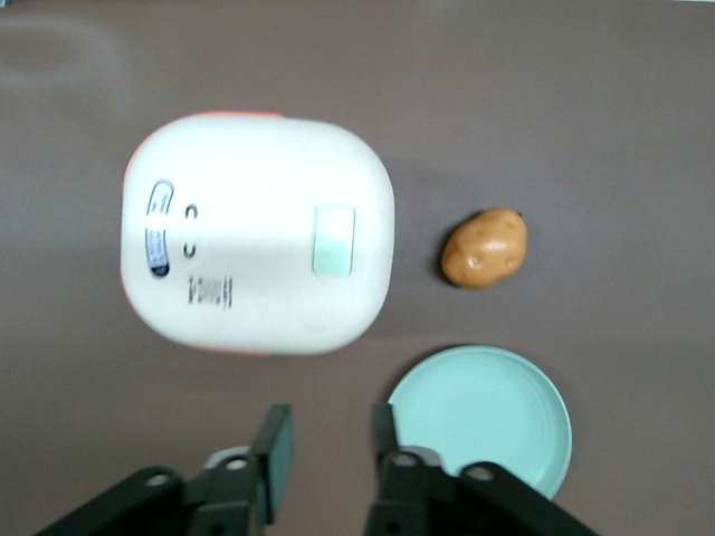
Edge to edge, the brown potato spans 4 inches.
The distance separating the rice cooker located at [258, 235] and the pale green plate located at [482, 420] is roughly 13 inches.
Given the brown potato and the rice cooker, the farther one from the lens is the brown potato.
